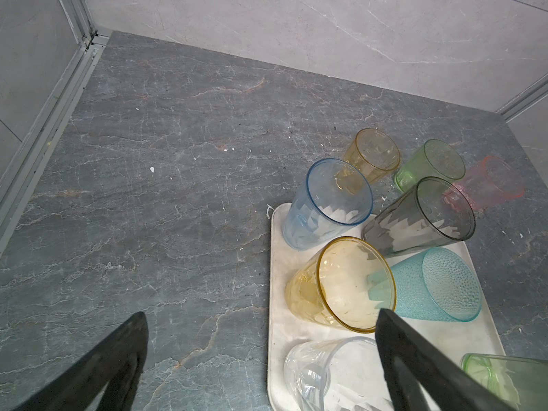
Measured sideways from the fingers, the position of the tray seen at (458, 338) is 31 cm right.
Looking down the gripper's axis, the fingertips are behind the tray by 17 cm.
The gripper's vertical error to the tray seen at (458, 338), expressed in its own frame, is 27 cm down.
